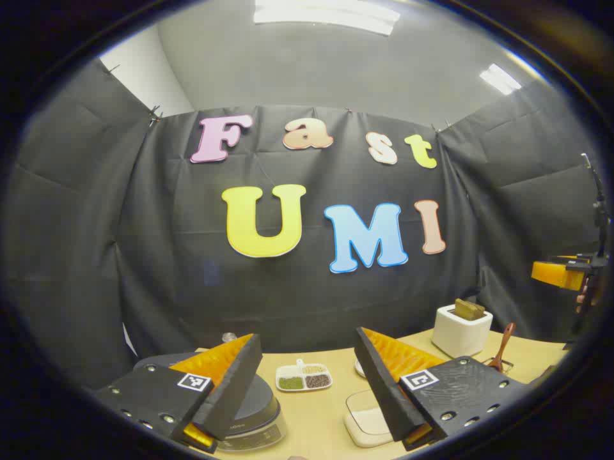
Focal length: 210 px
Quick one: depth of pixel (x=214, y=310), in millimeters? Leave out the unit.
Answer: 697
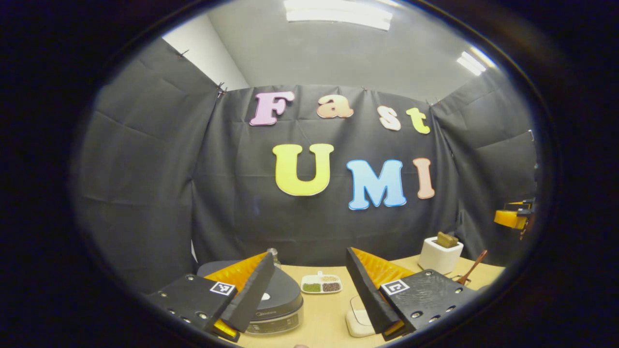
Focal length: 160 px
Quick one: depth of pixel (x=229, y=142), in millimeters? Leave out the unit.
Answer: 882
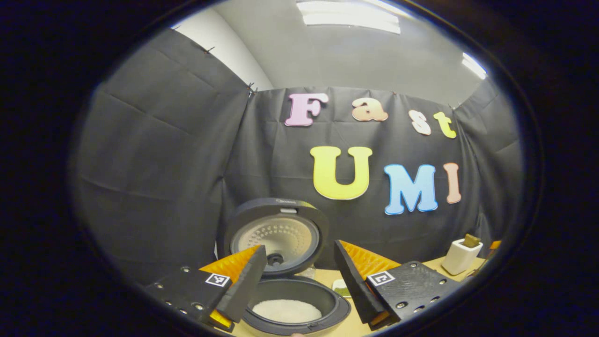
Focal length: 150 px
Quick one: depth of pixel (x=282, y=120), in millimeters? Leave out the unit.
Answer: 974
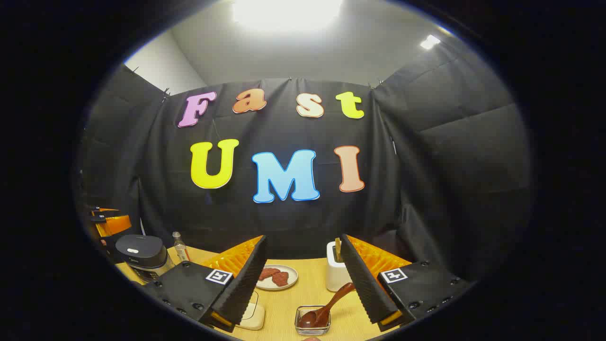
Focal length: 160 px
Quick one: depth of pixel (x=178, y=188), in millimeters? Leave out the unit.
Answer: 676
